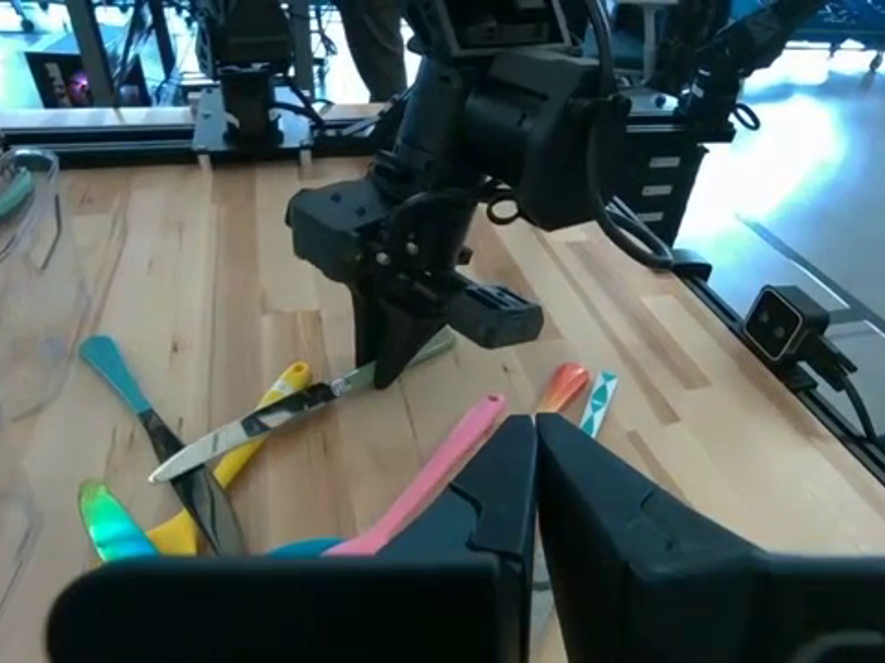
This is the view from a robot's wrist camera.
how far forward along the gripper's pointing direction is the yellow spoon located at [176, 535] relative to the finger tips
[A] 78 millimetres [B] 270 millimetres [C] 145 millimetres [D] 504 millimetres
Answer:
[C] 145 millimetres
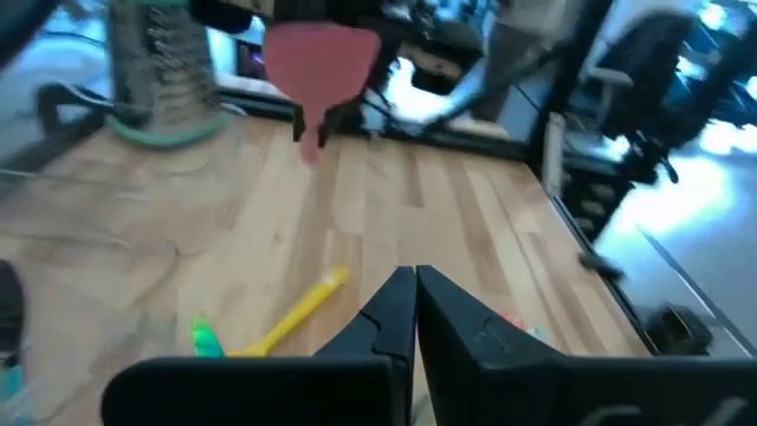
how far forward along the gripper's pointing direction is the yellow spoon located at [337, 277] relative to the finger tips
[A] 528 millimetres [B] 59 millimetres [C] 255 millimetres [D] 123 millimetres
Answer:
[C] 255 millimetres
